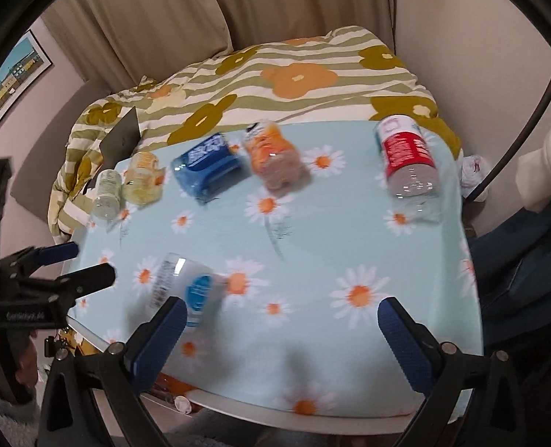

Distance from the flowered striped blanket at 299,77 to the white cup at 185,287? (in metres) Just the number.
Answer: 0.838
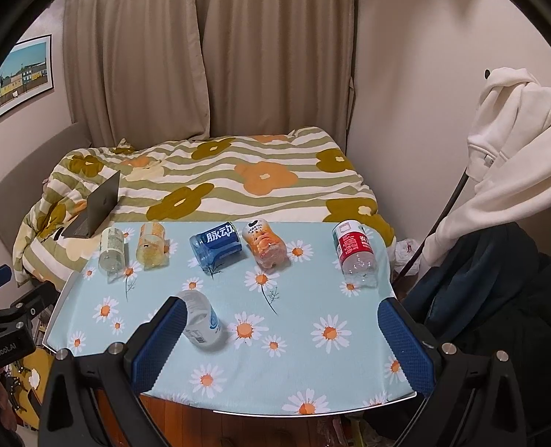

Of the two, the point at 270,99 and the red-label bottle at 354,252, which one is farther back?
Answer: point at 270,99
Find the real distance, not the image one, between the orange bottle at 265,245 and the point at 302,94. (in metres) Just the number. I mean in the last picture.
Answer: 1.435
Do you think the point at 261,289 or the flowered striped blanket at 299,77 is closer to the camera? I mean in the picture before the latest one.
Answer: point at 261,289
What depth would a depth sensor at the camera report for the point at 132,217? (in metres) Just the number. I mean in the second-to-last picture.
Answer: 0.351
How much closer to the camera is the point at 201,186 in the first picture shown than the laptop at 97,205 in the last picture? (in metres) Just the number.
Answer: 0.446
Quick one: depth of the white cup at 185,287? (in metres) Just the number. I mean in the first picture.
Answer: 0.207
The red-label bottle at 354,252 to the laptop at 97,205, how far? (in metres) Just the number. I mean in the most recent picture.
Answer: 0.978
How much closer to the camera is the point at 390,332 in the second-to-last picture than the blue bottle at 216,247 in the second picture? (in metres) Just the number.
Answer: 0.301
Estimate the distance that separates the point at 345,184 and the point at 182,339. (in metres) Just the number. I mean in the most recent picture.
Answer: 0.828
